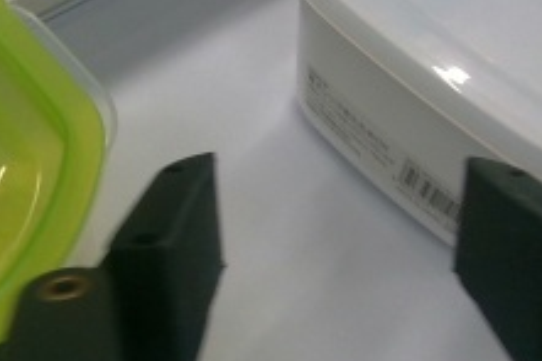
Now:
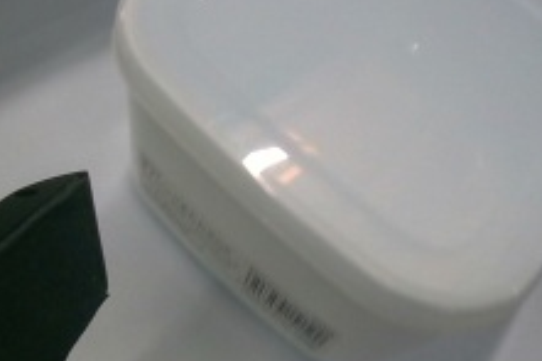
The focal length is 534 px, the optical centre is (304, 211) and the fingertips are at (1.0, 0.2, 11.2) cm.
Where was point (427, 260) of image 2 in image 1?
out of view
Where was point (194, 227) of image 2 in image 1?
[356, 130]
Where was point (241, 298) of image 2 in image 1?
[391, 195]
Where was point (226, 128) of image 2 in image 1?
[407, 36]
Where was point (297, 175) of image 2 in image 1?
[473, 72]
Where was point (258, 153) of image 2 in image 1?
[437, 55]
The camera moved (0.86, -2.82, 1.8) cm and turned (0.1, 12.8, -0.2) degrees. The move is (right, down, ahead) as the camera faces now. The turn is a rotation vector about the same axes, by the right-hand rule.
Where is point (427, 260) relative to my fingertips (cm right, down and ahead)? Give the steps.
In image 1: out of view, so can't triangulate
Depth ~ 10.4 cm
Right of the camera = (x - centre x) * depth / focal length = (427 - 304) * 10.4 / 534 = 2.4 cm
Down from the camera = (y - centre y) * depth / focal length = (260 - 211) * 10.4 / 534 = 1.0 cm
From the fingertips = (right, down, depth) - fingertips = (2.4, 1.0, 10.4) - (1.0, 0.2, 11.2) = (1.4, 0.8, -0.8) cm
Between the fingers? yes
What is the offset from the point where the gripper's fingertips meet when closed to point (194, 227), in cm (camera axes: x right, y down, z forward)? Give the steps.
In image 1: (356, 130)
Lens distortion: small
Corrected for the turn = (356, 130) rotated by (-0.1, -12.8, 0.2) degrees = (236, 131)
Disparity in y = 131 - 227 = -96 px
Pixels from centre = 131 - 211 = -80 px
Depth = (focal length * move down - pixels from centre * move ahead) / disparity = (534 * (-2.82) - (-80) * 1.8) / (-96) = (-1505.88 - (-144)) / (-96) = -1361.88 / (-96) = 14.2 cm
Right of the camera = (x - centre x) * depth / focal length = (194 - 304) * 14.2 / 534 = -2.9 cm
Down from the camera = (y - centre y) * depth / focal length = (227 - 211) * 14.2 / 534 = 0.4 cm
From the fingertips = (right, down, depth) - fingertips = (-2.9, 0.4, 14.2) - (1.0, 0.2, 11.2) = (-3.9, 0.2, 3.0) cm
Between the fingers? no
